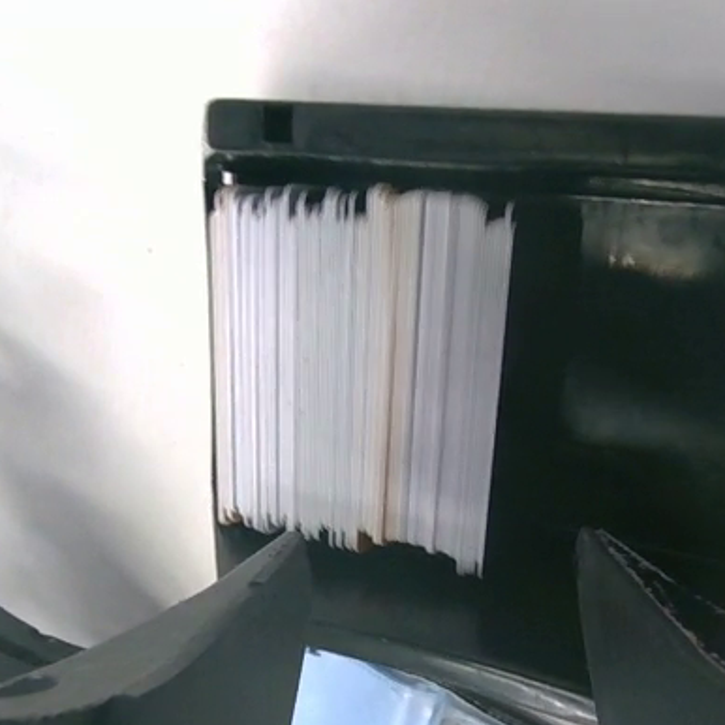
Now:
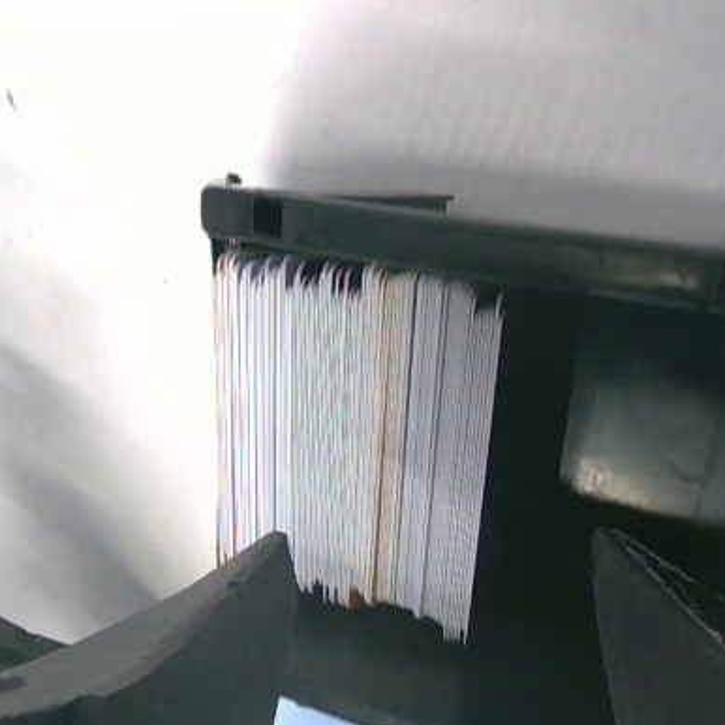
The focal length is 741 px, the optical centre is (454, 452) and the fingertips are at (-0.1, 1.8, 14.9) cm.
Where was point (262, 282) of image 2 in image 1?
[263, 215]
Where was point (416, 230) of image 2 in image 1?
[431, 123]
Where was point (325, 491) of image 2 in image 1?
[331, 432]
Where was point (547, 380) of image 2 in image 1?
[559, 288]
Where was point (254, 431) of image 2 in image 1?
[256, 376]
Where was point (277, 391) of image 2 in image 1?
[279, 331]
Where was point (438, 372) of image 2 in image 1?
[448, 291]
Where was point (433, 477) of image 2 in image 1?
[444, 404]
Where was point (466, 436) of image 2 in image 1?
[478, 356]
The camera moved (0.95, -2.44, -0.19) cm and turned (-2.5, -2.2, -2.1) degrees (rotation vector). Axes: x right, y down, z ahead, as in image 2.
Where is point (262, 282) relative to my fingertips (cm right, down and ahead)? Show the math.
In image 1: (263, 215)
Lens distortion: small
Corrected for the turn = (263, 215) rotated by (2.5, 2.2, 2.1) degrees = (300, 175)
Parallax in y = 175 - 282 = -107 px
Pixels from centre = 175 - 452 = -277 px
Depth = (focal length * move down - pixels from centre * move ahead) / parallax = (741 * (-2.44) - (-277) * (-0.19)) / (-107) = (-1808.04 - 52.63) / (-107) = -1860.67 / (-107) = 17.4 cm
Right of the camera = (x - centre x) * depth / focal length = (262 - 454) * 17.4 / 741 = -4.5 cm
Down from the camera = (y - centre y) * depth / focal length = (282 - 452) * 17.4 / 741 = -4.0 cm
Offset = (right, down, depth) - fingertips = (-4.5, -4.0, 17.4) - (-0.1, 1.8, 14.9) = (-4.4, -5.8, 2.5) cm
Between the fingers? no
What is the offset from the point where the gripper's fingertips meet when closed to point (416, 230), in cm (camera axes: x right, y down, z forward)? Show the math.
In image 1: (431, 123)
Lens distortion: small
Corrected for the turn = (431, 123) rotated by (2.5, 2.2, 2.1) degrees = (472, 83)
Parallax in y = 83 - 230 = -147 px
Pixels from centre = 83 - 452 = -369 px
Depth = (focal length * move down - pixels from centre * move ahead) / parallax = (741 * (-2.44) - (-369) * (-0.19)) / (-147) = (-1808.04 - 70.11) / (-147) = -1878.15 / (-147) = 12.8 cm
Right of the camera = (x - centre x) * depth / focal length = (416 - 454) * 12.8 / 741 = -0.7 cm
Down from the camera = (y - centre y) * depth / focal length = (230 - 452) * 12.8 / 741 = -3.8 cm
Offset = (right, down, depth) - fingertips = (-0.7, -3.8, 12.8) - (-0.1, 1.8, 14.9) = (-0.6, -5.6, -2.1) cm
Between the fingers? no
